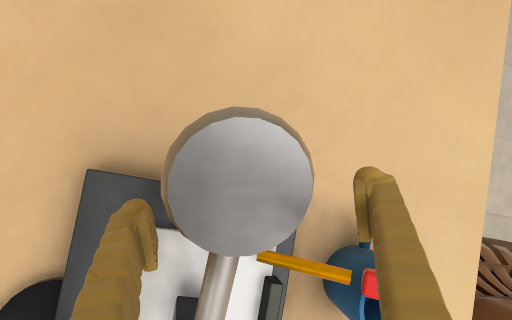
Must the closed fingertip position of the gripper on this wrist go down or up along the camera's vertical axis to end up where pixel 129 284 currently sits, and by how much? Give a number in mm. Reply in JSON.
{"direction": "down", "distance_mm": 18}

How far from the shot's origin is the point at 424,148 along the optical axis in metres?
0.38

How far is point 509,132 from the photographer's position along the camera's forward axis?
1480 mm

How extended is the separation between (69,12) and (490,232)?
173.8cm

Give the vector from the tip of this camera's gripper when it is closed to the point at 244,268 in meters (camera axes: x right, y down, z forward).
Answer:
(-0.009, 0.064, 0.063)

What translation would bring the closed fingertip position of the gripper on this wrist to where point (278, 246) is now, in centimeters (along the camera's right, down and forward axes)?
(2.3, 4.9, 8.1)

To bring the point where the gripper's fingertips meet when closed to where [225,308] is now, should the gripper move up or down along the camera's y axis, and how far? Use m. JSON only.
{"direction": "down", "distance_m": 0.041}

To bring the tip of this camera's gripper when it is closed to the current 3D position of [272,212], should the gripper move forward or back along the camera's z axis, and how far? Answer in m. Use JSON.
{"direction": "back", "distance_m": 0.078}

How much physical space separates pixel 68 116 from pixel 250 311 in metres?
0.25

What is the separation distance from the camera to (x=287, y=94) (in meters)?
0.34

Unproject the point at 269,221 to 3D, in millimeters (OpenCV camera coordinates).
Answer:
(6, 30, 154)

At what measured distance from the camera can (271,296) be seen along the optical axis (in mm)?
278

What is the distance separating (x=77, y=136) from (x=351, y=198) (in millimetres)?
287

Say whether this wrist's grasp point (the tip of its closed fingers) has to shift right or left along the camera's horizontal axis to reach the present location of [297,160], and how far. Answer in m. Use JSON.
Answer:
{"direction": "right", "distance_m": 0.021}

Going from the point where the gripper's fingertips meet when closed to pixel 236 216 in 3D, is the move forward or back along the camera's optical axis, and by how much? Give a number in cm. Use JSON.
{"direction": "back", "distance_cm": 8.1}

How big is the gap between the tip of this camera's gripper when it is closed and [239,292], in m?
0.11

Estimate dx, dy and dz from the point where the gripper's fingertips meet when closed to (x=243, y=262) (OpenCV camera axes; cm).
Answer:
(-1.0, 5.9, 6.3)

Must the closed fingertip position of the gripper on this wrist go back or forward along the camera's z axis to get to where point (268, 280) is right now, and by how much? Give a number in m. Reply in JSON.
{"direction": "forward", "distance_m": 0.055}

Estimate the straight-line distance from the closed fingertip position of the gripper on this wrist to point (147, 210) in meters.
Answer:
0.07

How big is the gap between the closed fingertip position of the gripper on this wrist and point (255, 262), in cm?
8.8
